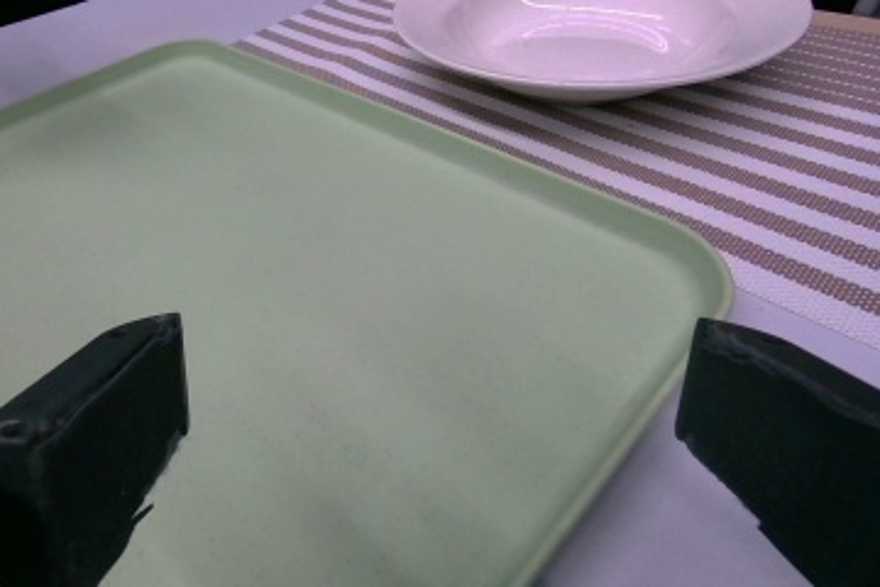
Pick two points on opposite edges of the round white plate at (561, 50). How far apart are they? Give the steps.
Real size ~ 16.0 cm
Opposite edges: (416, 51), (783, 51)
Apparent size = 783 - 416 = 367 px
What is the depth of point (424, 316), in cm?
18.7
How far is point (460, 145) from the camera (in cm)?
24.4
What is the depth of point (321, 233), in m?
0.224
